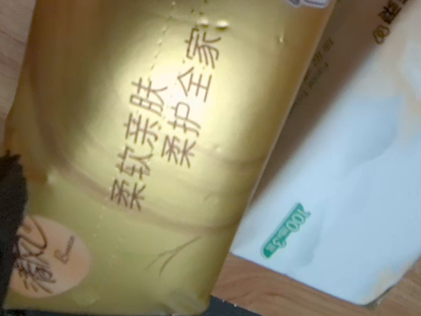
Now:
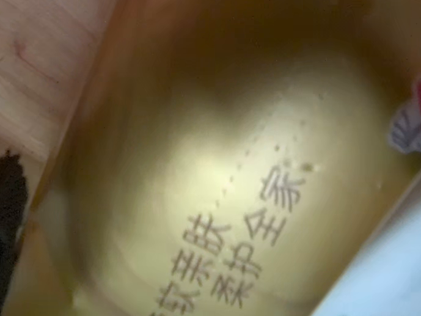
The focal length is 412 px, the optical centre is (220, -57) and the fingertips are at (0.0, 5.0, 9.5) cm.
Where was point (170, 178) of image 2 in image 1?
[112, 52]
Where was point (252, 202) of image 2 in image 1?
[181, 62]
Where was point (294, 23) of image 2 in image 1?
out of view
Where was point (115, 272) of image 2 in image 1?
[79, 144]
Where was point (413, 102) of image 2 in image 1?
out of view
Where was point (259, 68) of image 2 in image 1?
out of view
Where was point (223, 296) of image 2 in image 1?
[172, 157]
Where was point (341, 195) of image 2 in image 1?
[252, 50]
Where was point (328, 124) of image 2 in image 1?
out of view
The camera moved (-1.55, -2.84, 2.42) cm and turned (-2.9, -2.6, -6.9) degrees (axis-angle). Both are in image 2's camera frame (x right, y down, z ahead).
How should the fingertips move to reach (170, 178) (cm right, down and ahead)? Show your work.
Same point in image 1: (112, 52)
Lens distortion: small
Without the rotation = (112, 52) rotated by (2.9, 2.6, 6.9) degrees = (122, 17)
Shift in y = 17 - 178 = -161 px
Pixels from centre = 17 - (-57) = 74 px
Depth = (focal length * move down - pixels from centre * move ahead) / shift = (412 * (-2.84) - 74 * 2.42) / (-161) = (-1170.08 - 179.08) / (-161) = -1349.16 / (-161) = 8.4 cm
Right of the camera: about -1.0 cm
Down from the camera: about 4.5 cm
From the fingertips = (right, down, depth) - fingertips = (-1.0, 4.5, 8.4) - (0.0, 5.0, 9.5) = (-1.0, -0.5, -1.1) cm
Between the fingers? maybe
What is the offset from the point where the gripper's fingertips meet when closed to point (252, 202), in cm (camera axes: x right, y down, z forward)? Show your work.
Same point in image 1: (181, 62)
Lens distortion: small
Without the rotation = (181, 62) rotated by (2.9, 2.6, 6.9) degrees = (188, 35)
Shift in y = 35 - 202 = -167 px
Pixels from centre = 35 - (-57) = 92 px
Depth = (focal length * move down - pixels from centre * move ahead) / shift = (412 * (-2.84) - 92 * 2.42) / (-167) = (-1170.08 - 222.64) / (-167) = -1392.72 / (-167) = 8.3 cm
Right of the camera: about 0.7 cm
Down from the camera: about 4.9 cm
From the fingertips = (right, down, depth) - fingertips = (0.7, 4.9, 8.3) - (0.0, 5.0, 9.5) = (0.7, -0.1, -1.2) cm
Between the fingers? yes
